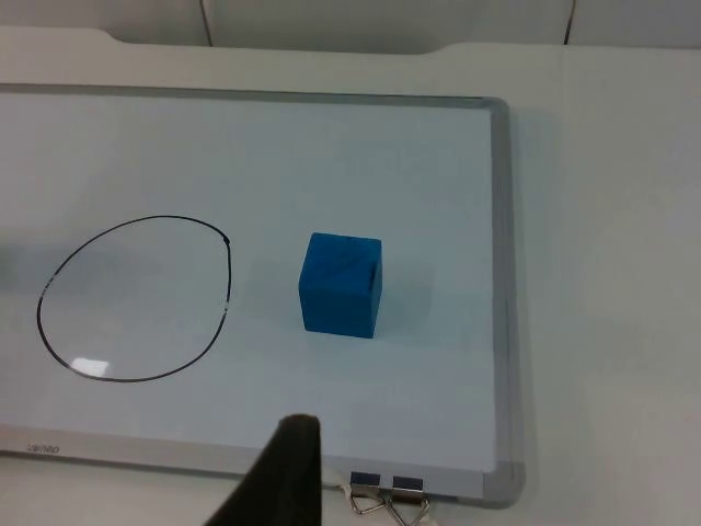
Input: Check whether the distance from the camera to the blue cube seen at (342,284) exceeds 0.7 meters. Answer yes or no.
Output: No.
Input: From this vantage point, how far off is the surface at (512,370)?
Output: Around 0.447 meters.
Input: Judging from the image, how far is the surface at (661,499) from the binder clip seen at (382,493)?
Output: Around 0.161 meters.
Input: Could you estimate how far the binder clip seen at (382,493) is from the camera?
Output: Around 0.397 meters.
Input: How far is the surface at (392,397) from me, looking through this camera?
Output: Around 0.436 meters.
Input: Compute the norm of the vector from the surface at (107,397) to the blue cube seen at (342,284).
Output: Around 0.175 meters.
Input: How far away from the viewer does the surface at (183,499) sit?
Output: Around 0.404 meters.
